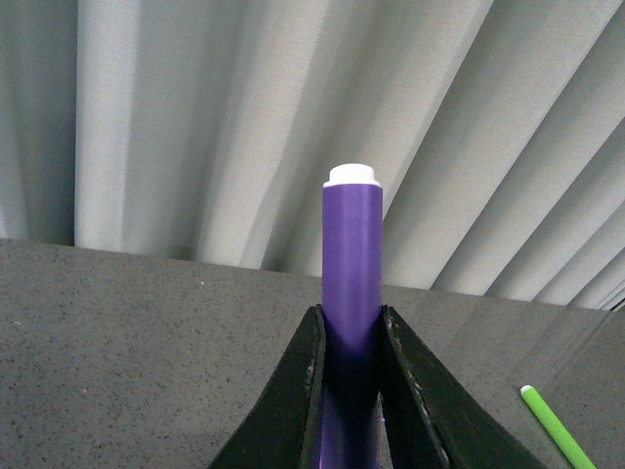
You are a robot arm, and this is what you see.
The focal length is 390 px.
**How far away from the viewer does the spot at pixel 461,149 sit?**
approx. 457 millimetres

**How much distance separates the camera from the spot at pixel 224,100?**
approx. 390 millimetres

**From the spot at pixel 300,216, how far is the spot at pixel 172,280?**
approx. 175 millimetres

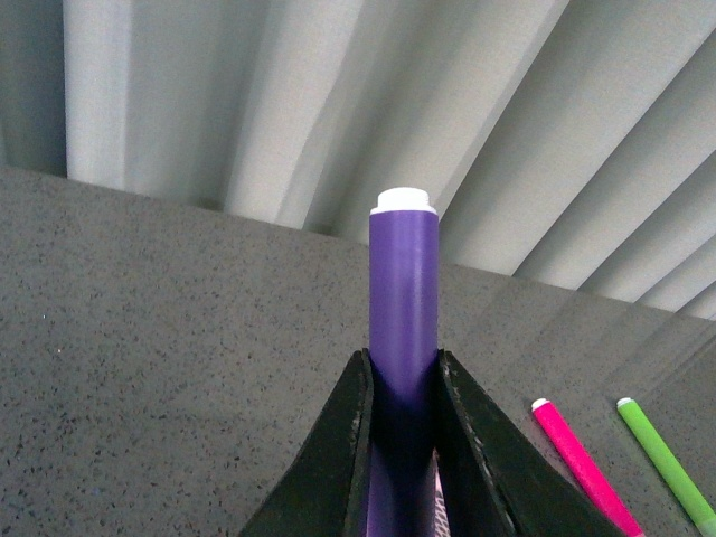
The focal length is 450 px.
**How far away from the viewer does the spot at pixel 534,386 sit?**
approx. 388 millimetres

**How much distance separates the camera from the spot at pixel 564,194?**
approx. 451 millimetres

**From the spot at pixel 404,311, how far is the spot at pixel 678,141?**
approx. 489 millimetres

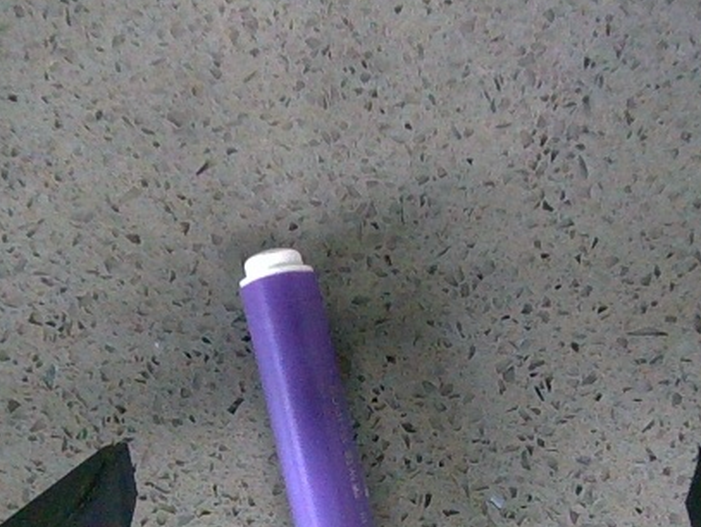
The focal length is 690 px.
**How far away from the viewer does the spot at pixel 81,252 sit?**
approx. 148 millimetres

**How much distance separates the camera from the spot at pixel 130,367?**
approx. 144 millimetres

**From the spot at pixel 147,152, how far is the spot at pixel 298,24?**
approx. 44 millimetres

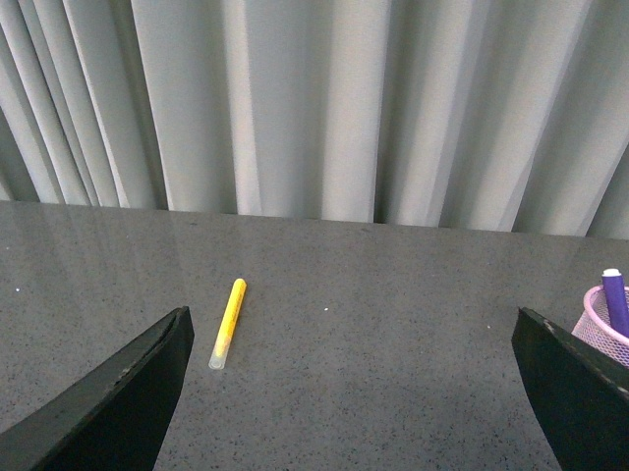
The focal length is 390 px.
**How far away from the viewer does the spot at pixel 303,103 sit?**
approx. 591 millimetres

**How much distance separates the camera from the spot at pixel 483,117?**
approx. 611 millimetres

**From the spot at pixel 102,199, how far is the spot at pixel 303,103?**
approx. 376 millimetres

